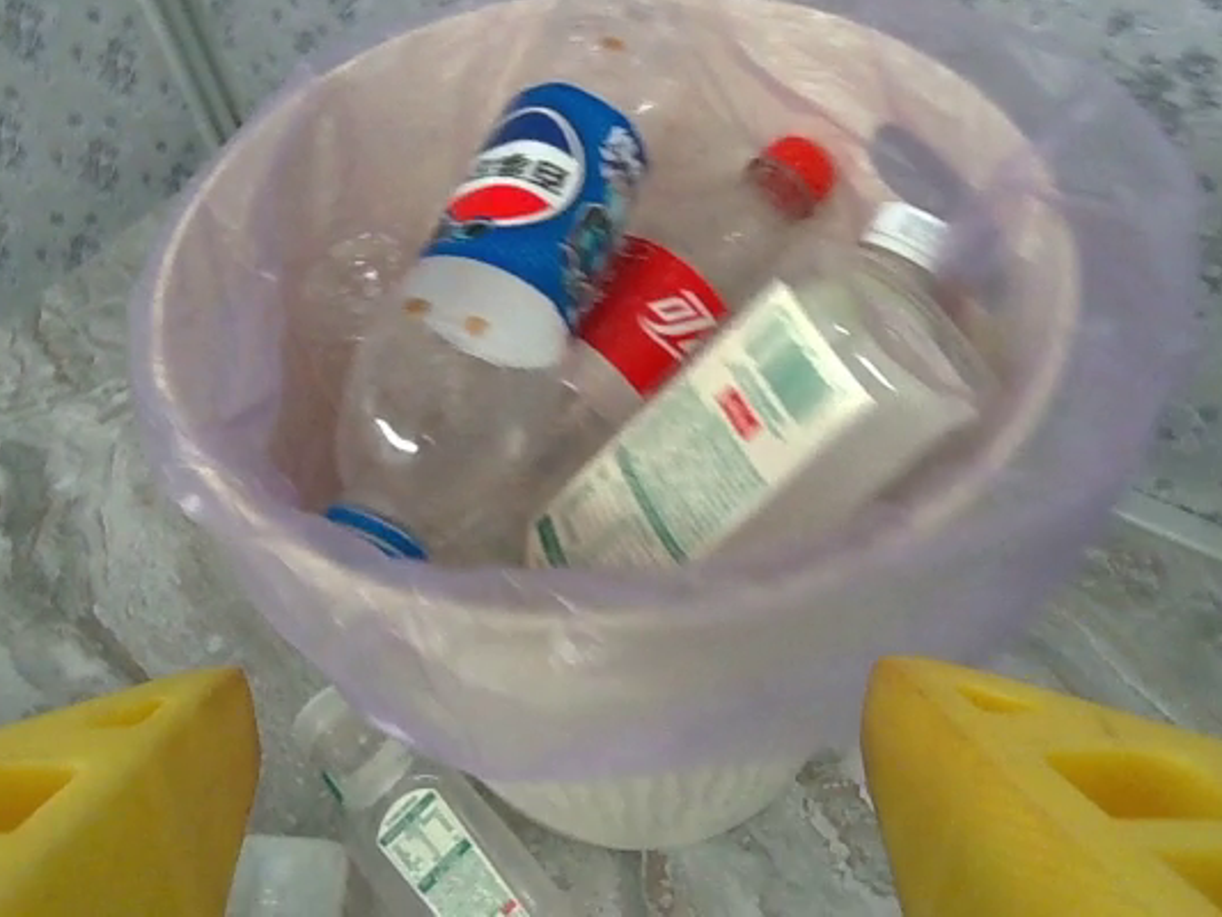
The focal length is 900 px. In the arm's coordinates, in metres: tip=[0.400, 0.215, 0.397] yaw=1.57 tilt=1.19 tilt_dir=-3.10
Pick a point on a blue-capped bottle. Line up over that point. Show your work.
Blue-capped bottle: pixel (452, 395)
Where the gripper would land: (601, 876)
Offset right in the picture ≈ -0.037 m
Offset up in the picture ≈ 0.125 m
Picture right, in the arm's axes = (cos(yaw), sin(yaw)) = (cos(1.57), sin(1.57)) = (0.001, 1.000)
Picture up, in the arm's axes = (-sin(yaw), cos(yaw)) = (-1.000, 0.001)
Move = offset right · picture right + offset up · picture up = -0.037 · (0.001, 1.000) + 0.125 · (-1.000, 0.001) = (-0.125, -0.037) m
Goal = tip + move = (0.400, 0.215) + (-0.125, -0.037) = (0.275, 0.178) m
Length of the move = √((-0.125)² + (-0.037)²) = 0.130 m
Lined up to begin with (within 0.02 m)? 0.130 ≥ 0.02, so no
